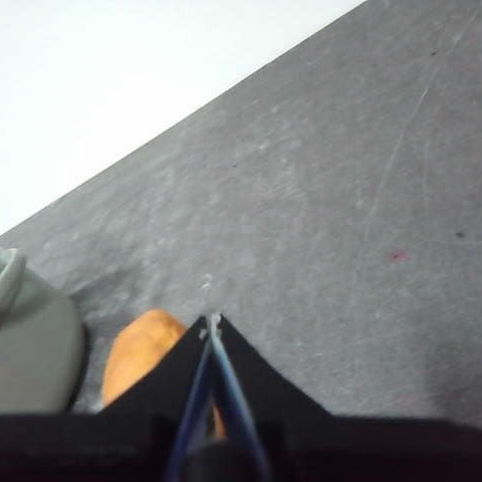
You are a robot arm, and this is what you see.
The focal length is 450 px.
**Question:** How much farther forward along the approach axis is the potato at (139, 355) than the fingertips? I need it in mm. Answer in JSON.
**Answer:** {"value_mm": 110}

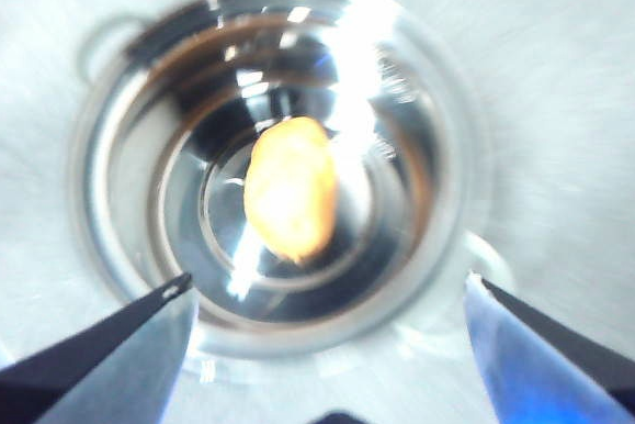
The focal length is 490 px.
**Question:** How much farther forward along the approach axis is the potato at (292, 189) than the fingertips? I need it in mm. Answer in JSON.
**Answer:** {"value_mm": 171}

